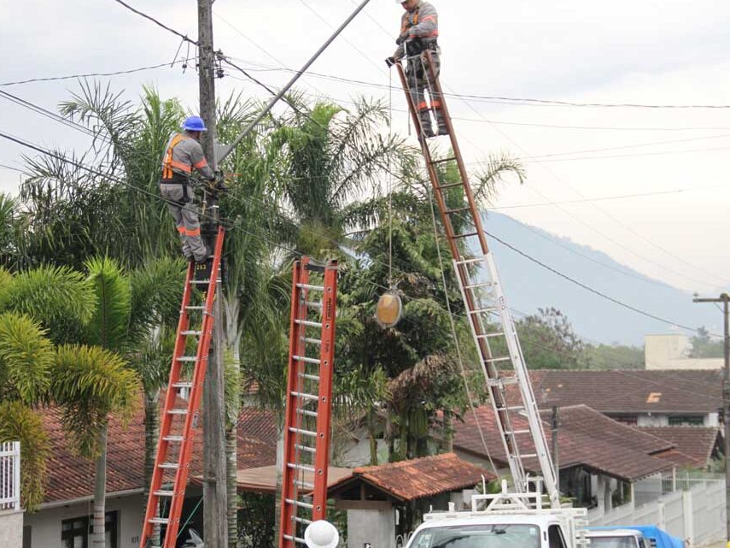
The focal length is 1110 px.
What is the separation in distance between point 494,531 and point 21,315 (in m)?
7.02

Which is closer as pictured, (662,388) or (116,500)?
(116,500)

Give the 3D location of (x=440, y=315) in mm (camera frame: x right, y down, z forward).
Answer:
(1771, 986, 26028)

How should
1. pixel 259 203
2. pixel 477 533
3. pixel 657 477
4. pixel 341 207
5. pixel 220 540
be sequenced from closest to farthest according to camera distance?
pixel 477 533
pixel 220 540
pixel 259 203
pixel 341 207
pixel 657 477

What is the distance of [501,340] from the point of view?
210 ft

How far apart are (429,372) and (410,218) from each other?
12.9ft

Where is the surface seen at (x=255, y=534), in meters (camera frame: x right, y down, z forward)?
(-2.64, 6.29, 26.75)

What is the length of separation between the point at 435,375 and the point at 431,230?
3682mm

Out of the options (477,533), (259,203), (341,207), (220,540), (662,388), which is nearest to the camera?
(477,533)

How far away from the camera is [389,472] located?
70.2 feet

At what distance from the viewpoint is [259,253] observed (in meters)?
20.3

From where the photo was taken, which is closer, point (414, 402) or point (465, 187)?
point (465, 187)

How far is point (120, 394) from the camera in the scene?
49.1 feet

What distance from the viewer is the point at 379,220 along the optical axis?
25.5 m

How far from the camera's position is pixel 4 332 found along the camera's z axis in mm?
14126

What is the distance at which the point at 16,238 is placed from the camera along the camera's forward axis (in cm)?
1871

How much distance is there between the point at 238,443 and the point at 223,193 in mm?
15286

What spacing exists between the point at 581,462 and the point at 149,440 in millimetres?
16409

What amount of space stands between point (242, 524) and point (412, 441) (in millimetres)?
4858

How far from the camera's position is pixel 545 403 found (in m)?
60.8

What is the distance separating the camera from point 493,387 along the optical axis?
58.5 feet

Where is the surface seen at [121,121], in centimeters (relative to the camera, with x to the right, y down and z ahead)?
(-428, -267, 1951)

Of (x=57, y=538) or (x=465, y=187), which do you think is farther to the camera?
(x=57, y=538)
